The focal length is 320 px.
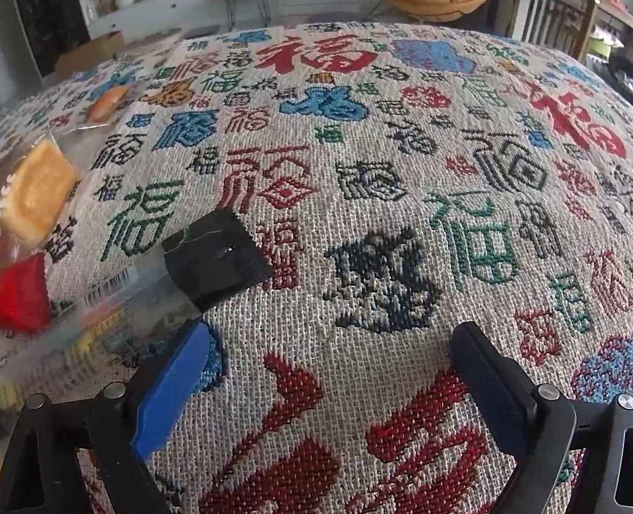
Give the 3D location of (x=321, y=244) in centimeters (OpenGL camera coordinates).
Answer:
(0.2, 0.5, -13.7)

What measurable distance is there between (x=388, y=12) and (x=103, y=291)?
2.369 meters

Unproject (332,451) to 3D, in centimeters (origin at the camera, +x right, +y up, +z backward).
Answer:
(0.5, -6.5, -9.2)

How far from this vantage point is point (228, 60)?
0.262m

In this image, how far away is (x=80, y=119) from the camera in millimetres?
234

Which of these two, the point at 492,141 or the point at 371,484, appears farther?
the point at 492,141

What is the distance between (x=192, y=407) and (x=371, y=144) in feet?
0.530

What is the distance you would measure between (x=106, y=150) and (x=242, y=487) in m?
0.228

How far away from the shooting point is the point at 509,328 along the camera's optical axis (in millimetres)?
110

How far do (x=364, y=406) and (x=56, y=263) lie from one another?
0.173 metres

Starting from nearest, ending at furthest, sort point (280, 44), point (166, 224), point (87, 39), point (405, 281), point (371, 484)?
point (371, 484)
point (405, 281)
point (166, 224)
point (280, 44)
point (87, 39)

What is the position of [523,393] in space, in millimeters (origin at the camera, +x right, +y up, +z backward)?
(52, -36, -64)

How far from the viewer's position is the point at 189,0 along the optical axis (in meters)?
1.720

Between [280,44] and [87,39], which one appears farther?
[87,39]

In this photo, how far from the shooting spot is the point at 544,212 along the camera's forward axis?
141 millimetres

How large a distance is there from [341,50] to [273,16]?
92.50 inches

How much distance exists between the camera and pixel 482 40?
0.311m

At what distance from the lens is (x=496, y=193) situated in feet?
0.490

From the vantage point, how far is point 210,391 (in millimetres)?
104

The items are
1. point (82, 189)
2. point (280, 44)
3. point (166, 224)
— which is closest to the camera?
point (166, 224)

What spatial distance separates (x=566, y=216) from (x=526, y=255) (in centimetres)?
4.7

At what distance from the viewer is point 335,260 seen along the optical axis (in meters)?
0.133

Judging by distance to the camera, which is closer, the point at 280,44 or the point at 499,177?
the point at 499,177
